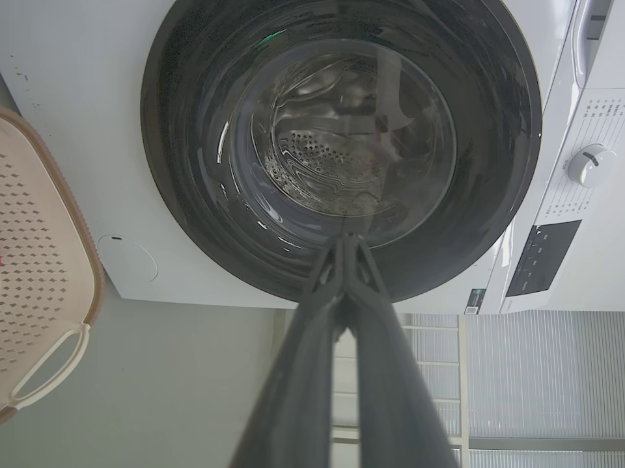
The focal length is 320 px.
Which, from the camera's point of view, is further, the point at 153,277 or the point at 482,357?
the point at 482,357

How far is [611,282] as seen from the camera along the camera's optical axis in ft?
1.678

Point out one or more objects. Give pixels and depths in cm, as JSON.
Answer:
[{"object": "door", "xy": [196, 214], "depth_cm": 48.5}, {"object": "control knob", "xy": [590, 163], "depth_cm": 37.7}]

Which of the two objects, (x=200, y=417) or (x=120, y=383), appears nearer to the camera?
(x=120, y=383)

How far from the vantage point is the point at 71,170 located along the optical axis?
517 mm

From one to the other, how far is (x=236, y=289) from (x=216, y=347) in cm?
64.2

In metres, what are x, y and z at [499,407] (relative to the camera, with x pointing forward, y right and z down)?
(1.955, 1.202, 1.132)

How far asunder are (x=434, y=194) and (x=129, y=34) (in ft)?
1.419

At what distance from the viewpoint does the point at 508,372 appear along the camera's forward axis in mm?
1966

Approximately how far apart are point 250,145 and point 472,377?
223.5 centimetres

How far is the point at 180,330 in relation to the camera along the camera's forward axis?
0.949m

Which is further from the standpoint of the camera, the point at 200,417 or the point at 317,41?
the point at 200,417

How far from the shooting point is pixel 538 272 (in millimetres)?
505

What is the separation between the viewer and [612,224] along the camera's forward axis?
0.446m

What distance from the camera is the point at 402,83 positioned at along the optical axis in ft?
1.274

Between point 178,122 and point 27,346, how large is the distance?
332mm

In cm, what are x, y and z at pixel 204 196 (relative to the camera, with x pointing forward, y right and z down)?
(47.3, -15.3, -5.3)

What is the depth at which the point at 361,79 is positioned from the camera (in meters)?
0.407
